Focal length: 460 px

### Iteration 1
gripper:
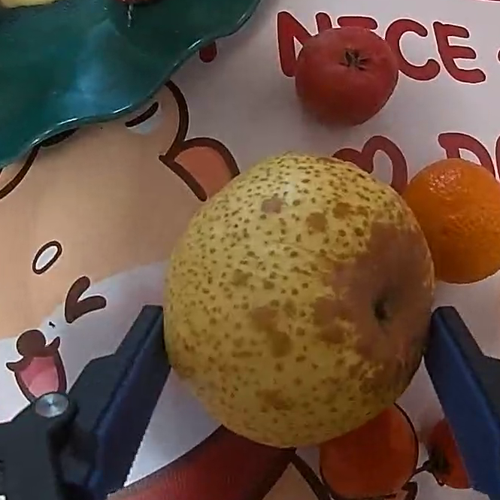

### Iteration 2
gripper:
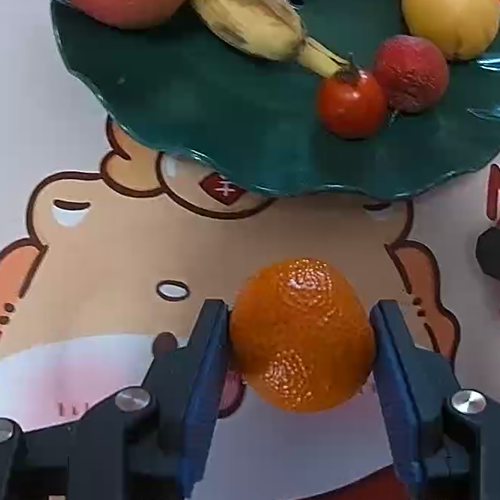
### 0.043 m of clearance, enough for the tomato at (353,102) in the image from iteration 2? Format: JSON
{"estimate": true}

